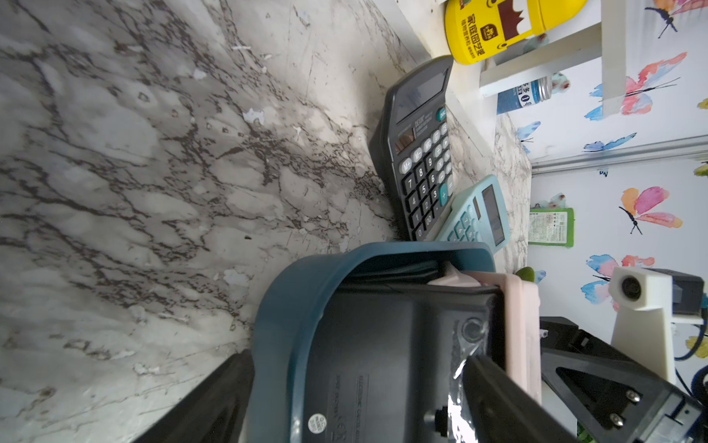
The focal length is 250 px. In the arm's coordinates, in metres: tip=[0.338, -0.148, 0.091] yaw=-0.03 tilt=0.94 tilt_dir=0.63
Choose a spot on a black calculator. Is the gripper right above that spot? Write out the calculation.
Black calculator: pixel (382, 345)
Going straight down, the gripper lands at: (261, 322)
Error right in the picture ~ 0.029 m
Error up in the picture ~ -0.003 m
Picture right, in the arm's axes = (cos(yaw), sin(yaw)) = (cos(-0.03), sin(-0.03)) = (1.000, -0.030)
Picture up, in the arm's axes = (-sin(yaw), cos(yaw)) = (0.030, 1.000)
Move = error right * picture right + error up * picture up = 0.029 * (1.000, -0.030) + (-0.003) * (0.030, 1.000) = (0.029, -0.004) m
New position = tip + move = (0.338, -0.148) + (0.029, -0.004) = (0.367, -0.152) m
Distance to move = sqrt(0.029**2 + (-0.004)**2) = 0.029 m
Lined up (within 0.02 m)? 0.029 >= 0.02, so no
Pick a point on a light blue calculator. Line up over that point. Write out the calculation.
Light blue calculator: pixel (478, 214)
Going straight down, the gripper lands at: (261, 322)
Error right in the picture ~ 0.273 m
Error up in the picture ~ 0.074 m
Picture right, in the arm's axes = (cos(yaw), sin(yaw)) = (cos(-0.03), sin(-0.03)) = (1.000, -0.030)
Picture up, in the arm's axes = (-sin(yaw), cos(yaw)) = (0.030, 1.000)
Move = error right * picture right + error up * picture up = 0.273 * (1.000, -0.030) + 0.074 * (0.030, 1.000) = (0.275, 0.066) m
New position = tip + move = (0.338, -0.148) + (0.275, 0.066) = (0.613, -0.082) m
Distance to move = sqrt(0.275**2 + 0.066**2) = 0.283 m
Lined up before the move (within 0.02 m)? 0.283 >= 0.02, so no
